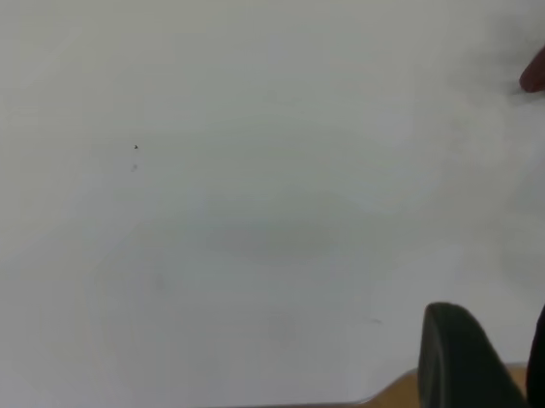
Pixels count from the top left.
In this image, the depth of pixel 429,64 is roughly 23.5 in.
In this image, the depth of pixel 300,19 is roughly 24.7 in.
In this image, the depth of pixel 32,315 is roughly 19.1 in.
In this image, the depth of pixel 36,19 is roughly 24.8 in.
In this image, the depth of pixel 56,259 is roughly 20.0 in.
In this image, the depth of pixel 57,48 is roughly 24.1 in.
